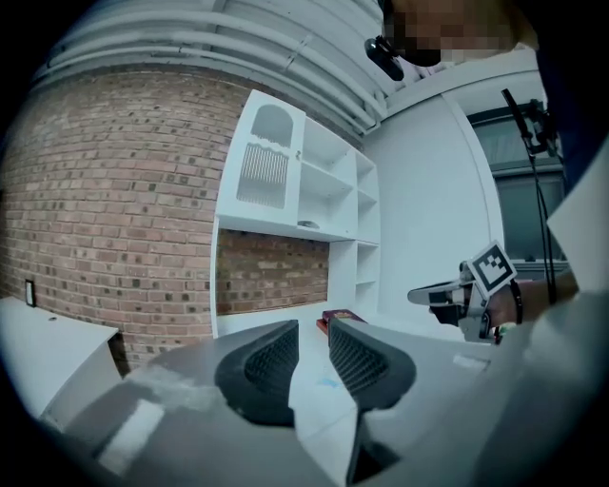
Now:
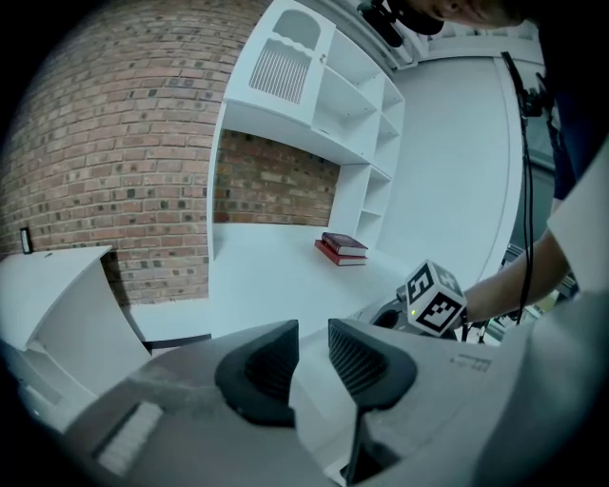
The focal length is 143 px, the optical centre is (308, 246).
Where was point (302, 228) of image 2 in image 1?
[302, 308]
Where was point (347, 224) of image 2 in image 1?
[345, 299]
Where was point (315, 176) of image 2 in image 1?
[308, 256]
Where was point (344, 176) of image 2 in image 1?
[335, 252]
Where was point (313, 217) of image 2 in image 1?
[311, 293]
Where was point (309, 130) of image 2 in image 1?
[296, 228]
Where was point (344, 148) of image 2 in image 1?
[330, 235]
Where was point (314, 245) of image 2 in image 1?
[316, 326]
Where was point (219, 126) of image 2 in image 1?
[215, 241]
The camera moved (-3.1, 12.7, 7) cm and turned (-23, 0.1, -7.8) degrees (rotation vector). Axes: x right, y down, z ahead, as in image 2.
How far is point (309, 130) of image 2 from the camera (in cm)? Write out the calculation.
Same point in image 1: (296, 228)
Lens distortion: too large to triangulate
Depth by eye: about 44.9 cm
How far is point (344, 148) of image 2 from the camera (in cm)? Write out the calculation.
Same point in image 1: (330, 235)
Lens distortion: too large to triangulate
Depth by eye: about 56.2 cm
